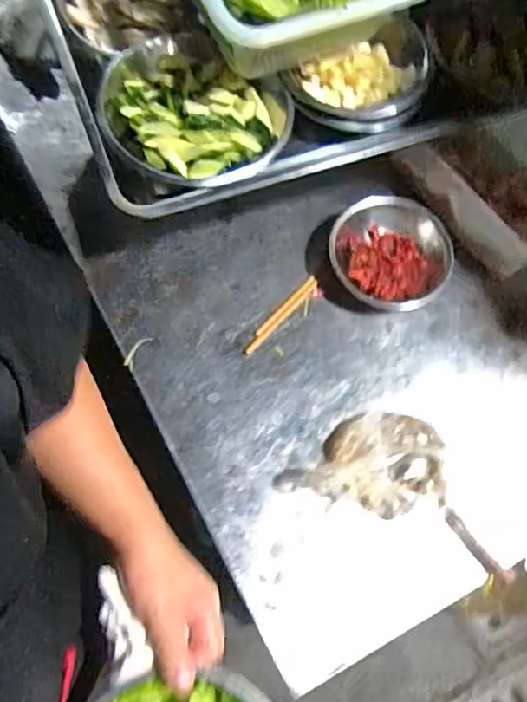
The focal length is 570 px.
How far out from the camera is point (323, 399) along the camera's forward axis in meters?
0.663

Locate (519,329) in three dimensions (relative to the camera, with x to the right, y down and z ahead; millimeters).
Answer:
(317, -26, 720)

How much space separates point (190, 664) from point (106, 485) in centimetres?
15.4

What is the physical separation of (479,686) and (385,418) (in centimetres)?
100.1

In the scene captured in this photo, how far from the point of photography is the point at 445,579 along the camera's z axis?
609 mm

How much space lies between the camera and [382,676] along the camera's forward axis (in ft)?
4.253

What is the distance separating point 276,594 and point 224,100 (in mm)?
536

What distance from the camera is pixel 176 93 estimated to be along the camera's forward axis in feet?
2.067

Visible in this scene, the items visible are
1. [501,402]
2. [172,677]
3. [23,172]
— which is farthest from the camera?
[23,172]

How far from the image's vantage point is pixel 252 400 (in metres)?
0.657

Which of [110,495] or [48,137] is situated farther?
[48,137]

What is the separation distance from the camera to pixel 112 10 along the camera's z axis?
0.664 meters

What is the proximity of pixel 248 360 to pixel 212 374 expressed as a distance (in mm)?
45

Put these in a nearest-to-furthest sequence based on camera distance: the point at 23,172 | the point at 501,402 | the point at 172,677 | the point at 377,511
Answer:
the point at 172,677
the point at 377,511
the point at 501,402
the point at 23,172

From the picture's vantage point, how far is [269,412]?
654mm

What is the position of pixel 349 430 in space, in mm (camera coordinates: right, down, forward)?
(95, 88, 628)

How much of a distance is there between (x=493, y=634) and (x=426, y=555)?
864 millimetres

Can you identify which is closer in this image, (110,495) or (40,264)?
(110,495)

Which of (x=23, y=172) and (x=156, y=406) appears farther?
(x=23, y=172)

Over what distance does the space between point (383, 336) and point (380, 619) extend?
0.316m

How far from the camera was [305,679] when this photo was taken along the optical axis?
56.3cm

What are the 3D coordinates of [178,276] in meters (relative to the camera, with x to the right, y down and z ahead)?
(-0.105, -0.091, 0.707)

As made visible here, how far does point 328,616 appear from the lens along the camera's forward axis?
59.3 cm
